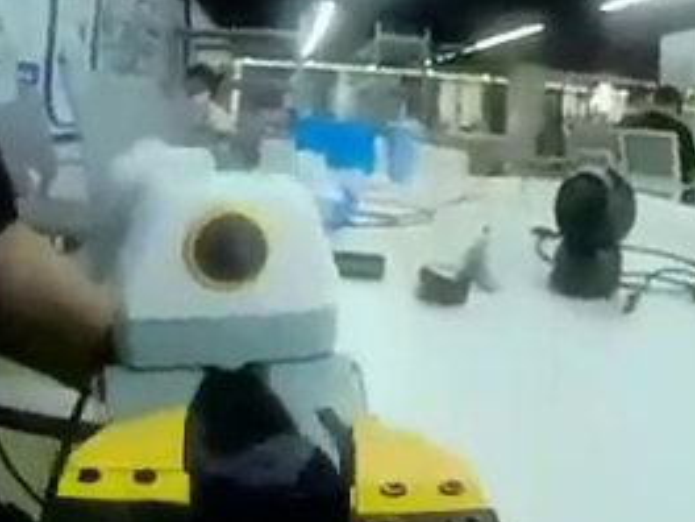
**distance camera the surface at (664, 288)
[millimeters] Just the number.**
595

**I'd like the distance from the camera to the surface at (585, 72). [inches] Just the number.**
176.5

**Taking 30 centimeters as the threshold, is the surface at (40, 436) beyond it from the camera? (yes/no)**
Yes.

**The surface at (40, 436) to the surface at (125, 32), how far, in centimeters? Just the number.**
356.4

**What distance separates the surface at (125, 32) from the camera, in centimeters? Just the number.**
331.0

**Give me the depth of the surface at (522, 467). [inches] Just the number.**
11.3

